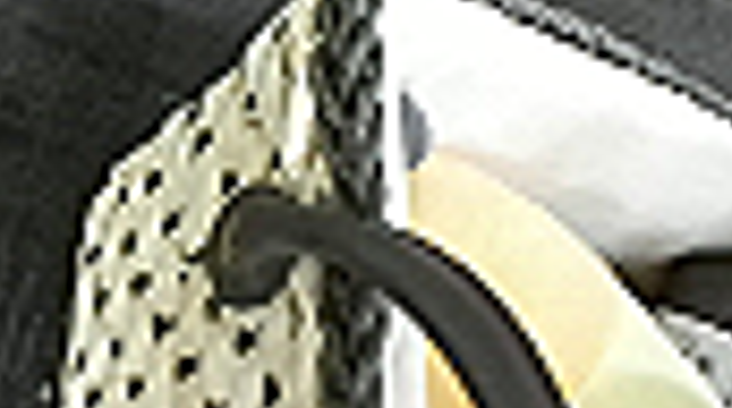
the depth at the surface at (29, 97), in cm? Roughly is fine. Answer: 47 cm or so.
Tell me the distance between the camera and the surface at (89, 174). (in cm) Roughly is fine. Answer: Approximately 48 cm.
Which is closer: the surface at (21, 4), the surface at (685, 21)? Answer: The surface at (21, 4) sits closer.
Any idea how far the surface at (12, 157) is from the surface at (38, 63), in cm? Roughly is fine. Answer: Close to 6 cm.
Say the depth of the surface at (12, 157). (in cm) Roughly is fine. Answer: Somewhere near 46 cm.
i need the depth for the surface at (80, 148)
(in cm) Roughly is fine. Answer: About 48 cm.
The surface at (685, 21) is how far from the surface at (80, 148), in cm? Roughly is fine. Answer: They're about 67 cm apart.
